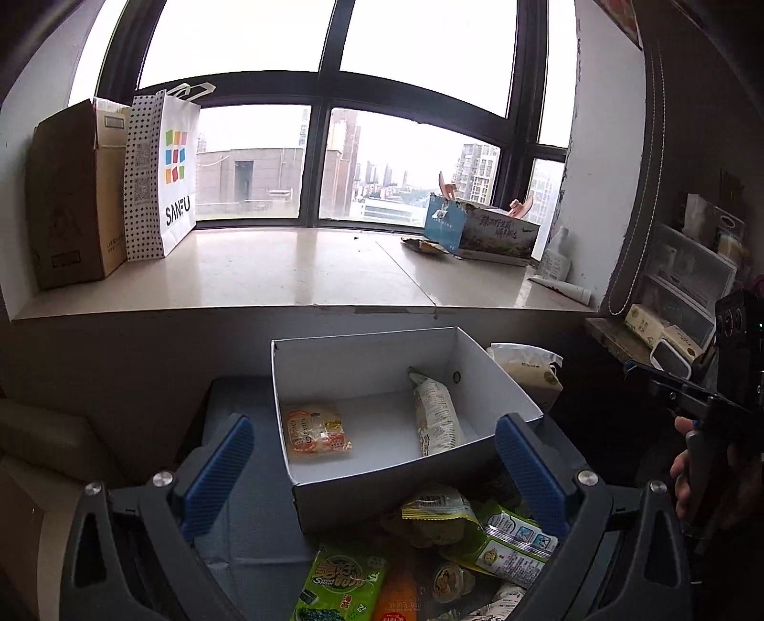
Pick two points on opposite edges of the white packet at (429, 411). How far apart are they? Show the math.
Physical span ≈ 5.6 cm
Opposite edges: (415, 414), (454, 407)
Span in the image = √((454 − 415)² + (414 − 407)²) = 40 px
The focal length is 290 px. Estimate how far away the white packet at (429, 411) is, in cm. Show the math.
Depth = focal length × physical span / span in the image = 290 × 5.6 / 40 = 40.6 cm
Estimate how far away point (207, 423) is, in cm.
36.5
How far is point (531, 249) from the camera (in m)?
0.86
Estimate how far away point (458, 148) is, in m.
0.89
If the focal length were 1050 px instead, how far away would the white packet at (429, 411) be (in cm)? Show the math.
Depth = focal length × physical span / span in the image = 1050 × 5.6 / 40 = 147.0 cm
